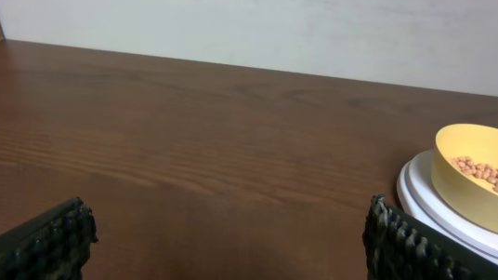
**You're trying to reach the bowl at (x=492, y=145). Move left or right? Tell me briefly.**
It's right for the bowl at (x=492, y=145).

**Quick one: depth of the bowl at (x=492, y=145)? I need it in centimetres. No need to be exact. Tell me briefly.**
31 cm.

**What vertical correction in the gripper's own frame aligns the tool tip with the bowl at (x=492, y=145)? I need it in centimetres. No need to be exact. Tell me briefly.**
It's 10 cm down.

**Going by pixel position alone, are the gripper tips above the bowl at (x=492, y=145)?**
No.

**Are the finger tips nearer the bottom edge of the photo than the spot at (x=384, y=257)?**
No.

